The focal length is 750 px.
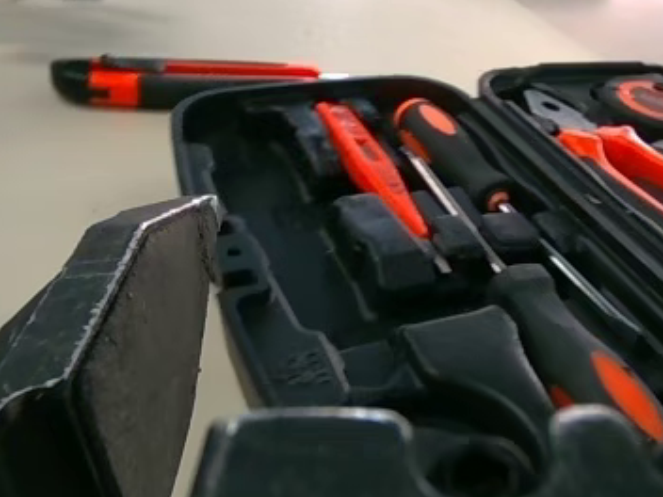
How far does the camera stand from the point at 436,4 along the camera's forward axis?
564 mm

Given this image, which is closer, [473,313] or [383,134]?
[473,313]

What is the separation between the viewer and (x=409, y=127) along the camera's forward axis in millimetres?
329

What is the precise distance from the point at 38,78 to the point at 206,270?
1.052 feet

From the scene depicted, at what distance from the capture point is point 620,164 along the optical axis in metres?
0.322

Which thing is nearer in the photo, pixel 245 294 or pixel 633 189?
pixel 245 294

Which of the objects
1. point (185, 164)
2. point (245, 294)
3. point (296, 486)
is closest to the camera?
point (296, 486)

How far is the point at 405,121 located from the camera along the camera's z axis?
1.090 ft

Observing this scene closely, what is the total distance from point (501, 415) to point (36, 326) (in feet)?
0.507

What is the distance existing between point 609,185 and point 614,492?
25.6 cm

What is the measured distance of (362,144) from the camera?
0.306m

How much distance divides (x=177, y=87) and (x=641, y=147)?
0.216 metres

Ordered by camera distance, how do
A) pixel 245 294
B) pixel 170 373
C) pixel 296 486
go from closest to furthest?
pixel 296 486 → pixel 170 373 → pixel 245 294

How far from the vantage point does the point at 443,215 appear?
0.900 ft

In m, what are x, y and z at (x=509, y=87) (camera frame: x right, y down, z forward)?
(0.091, -0.082, 0.368)

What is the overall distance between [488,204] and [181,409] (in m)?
0.221

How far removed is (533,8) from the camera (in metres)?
0.583

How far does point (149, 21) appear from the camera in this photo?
44.9cm

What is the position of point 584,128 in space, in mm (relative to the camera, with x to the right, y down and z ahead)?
(120, -57, 341)

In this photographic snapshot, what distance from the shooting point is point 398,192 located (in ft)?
0.921

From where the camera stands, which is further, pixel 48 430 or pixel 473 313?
pixel 473 313

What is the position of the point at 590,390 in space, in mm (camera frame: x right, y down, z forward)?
(71, 39, 201)

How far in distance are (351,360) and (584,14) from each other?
47.0 cm
